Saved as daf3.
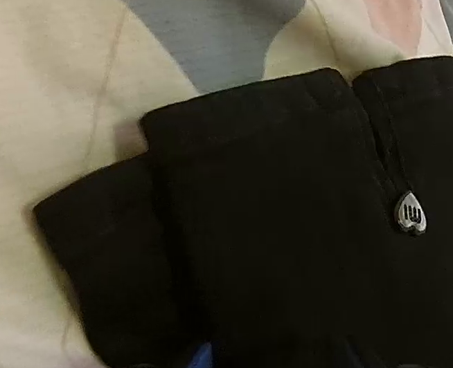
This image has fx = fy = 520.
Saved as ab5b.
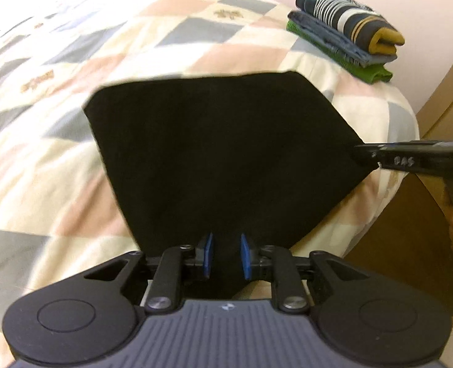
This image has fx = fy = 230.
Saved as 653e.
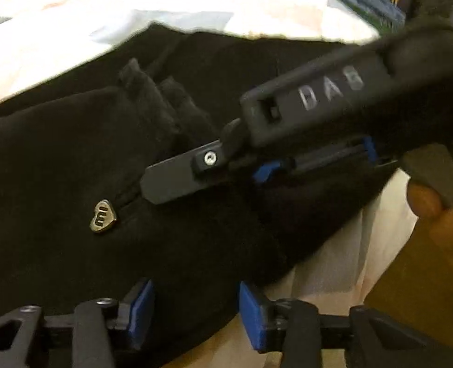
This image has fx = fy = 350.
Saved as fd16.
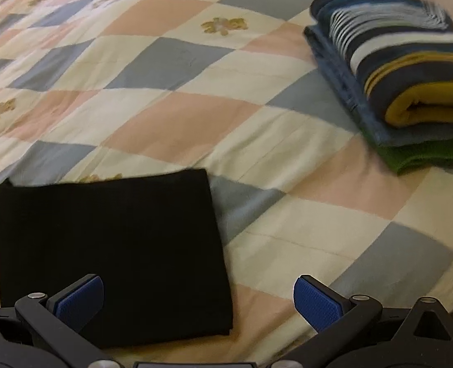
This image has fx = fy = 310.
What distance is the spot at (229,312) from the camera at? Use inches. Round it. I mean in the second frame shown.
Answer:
2 inches
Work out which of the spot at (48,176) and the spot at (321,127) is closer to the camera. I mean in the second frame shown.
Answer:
the spot at (48,176)
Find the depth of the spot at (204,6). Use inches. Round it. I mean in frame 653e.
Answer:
17 inches
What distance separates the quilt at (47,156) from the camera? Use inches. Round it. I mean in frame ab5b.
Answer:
8 inches
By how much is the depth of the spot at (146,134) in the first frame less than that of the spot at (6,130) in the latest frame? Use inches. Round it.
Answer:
13 inches
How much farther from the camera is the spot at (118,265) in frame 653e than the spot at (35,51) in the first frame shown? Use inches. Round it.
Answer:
2 inches
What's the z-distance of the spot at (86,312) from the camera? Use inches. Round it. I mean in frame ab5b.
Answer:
2 inches
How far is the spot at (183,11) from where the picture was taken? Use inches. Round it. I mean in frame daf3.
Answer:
6 inches
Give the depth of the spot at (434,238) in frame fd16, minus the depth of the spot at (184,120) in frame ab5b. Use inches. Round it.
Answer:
5 inches
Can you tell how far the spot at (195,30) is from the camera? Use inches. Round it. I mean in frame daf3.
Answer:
6 inches
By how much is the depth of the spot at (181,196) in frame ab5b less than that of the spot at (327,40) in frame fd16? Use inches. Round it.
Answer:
8 inches
